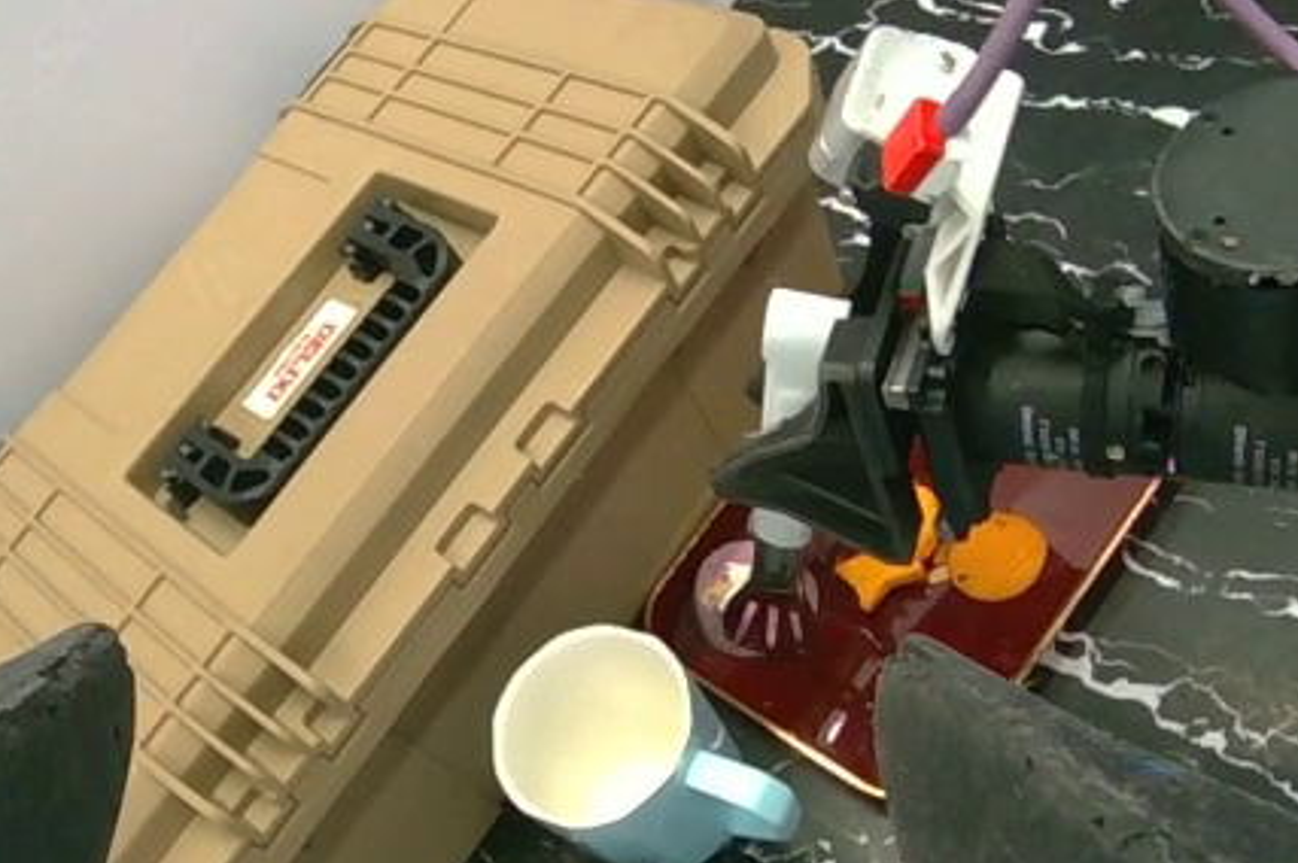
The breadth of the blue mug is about 2.9 inches.
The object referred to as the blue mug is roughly 4.2 inches long.
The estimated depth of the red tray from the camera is 23.3 inches.
